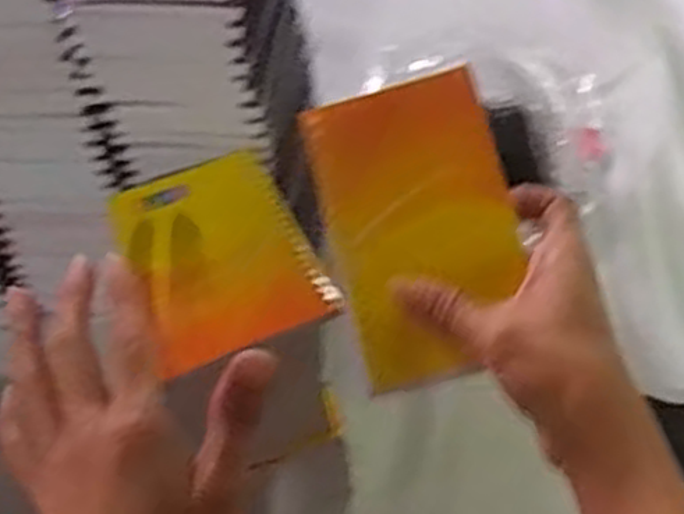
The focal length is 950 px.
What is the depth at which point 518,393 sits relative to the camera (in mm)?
364

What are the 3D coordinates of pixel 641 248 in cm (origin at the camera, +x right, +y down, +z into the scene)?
(21.1, -0.6, 65.2)

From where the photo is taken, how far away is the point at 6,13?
1.616ft

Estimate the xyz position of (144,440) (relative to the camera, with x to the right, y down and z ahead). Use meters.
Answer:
(-0.072, 0.068, 0.357)

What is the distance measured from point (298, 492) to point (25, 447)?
19.3cm

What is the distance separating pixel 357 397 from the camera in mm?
596

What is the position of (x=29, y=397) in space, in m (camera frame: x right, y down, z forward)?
(-0.124, 0.056, 0.394)

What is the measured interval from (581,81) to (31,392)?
1.720 ft

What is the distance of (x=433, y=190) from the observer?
41.2 cm

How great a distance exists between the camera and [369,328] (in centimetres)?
40.2

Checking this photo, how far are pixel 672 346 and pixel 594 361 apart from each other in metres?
0.276

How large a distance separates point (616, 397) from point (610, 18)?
0.585 metres

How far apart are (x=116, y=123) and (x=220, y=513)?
0.799 feet

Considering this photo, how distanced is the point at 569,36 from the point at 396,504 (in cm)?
47.0

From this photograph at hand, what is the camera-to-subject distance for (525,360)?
362mm

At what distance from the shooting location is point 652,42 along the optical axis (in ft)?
2.671

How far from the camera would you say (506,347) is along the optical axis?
365 mm

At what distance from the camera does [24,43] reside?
50.4cm
